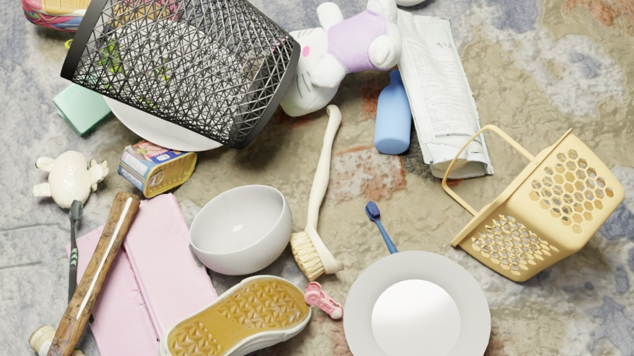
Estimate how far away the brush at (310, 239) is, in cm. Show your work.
Edge pixels: (329, 105), (330, 274)
True size parallel to the image plane: about 23.0 cm
Size in the image = sqrt((330 - 329)^2 + (274 - 105)^2) = 169 px
Focal length: about 640 px
Distance = focal length * true size / size in the image = 640 * 23.0 / 169 = 87.1 cm
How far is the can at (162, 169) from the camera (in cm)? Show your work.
Edge pixels: (118, 168), (195, 168)
True size parallel to the image plane: about 10.6 cm
Size in the image = 195 - 118 = 77 px
Distance = focal length * true size / size in the image = 640 * 10.6 / 77 = 88.1 cm
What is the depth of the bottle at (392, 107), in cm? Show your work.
Edge pixels: (397, 68), (390, 154)
True size parallel to the image plane: about 12.1 cm
Size in the image = sqrt((397 - 390)^2 + (154 - 68)^2) = 86 px
Distance = focal length * true size / size in the image = 640 * 12.1 / 86 = 90.0 cm
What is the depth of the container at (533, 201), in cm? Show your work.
Edge pixels: (442, 188), (624, 189)
True size parallel to the image plane: about 21.6 cm
Size in the image = sqrt((624 - 442)^2 + (189 - 188)^2) = 182 px
Distance = focal length * true size / size in the image = 640 * 21.6 / 182 = 76.0 cm
